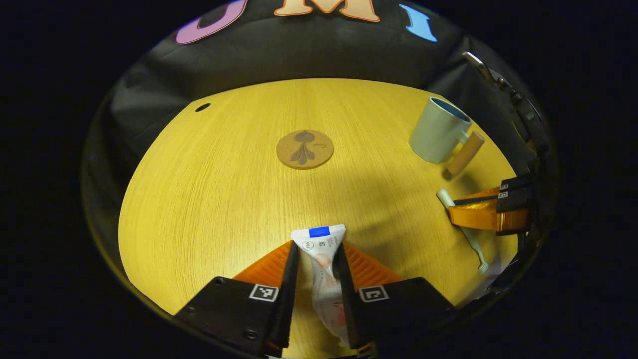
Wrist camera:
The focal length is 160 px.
Question: i wonder if the round coaster seen at (304, 147) is wider than 1.5 inches
1) No
2) Yes
Answer: 2) Yes

Question: How far does the cup seen at (444, 122) lie from the point of view of this shot?
1) 3.0 inches
2) 5.4 inches
Answer: 2) 5.4 inches

Question: what is distance of the toothbrush seen at (444, 197) to the camera
1) 4.0 inches
2) 2.8 inches
3) 5.8 inches
Answer: 3) 5.8 inches

Question: The toothpaste seen at (317, 241) — depth?
1) 5.2 inches
2) 1.5 inches
3) 2.8 inches
Answer: 1) 5.2 inches

Question: What's the depth of the round coaster seen at (304, 147) in this frame?
1) 7.8 inches
2) 4.9 inches
3) 19.7 inches
4) 12.4 inches
Answer: 1) 7.8 inches

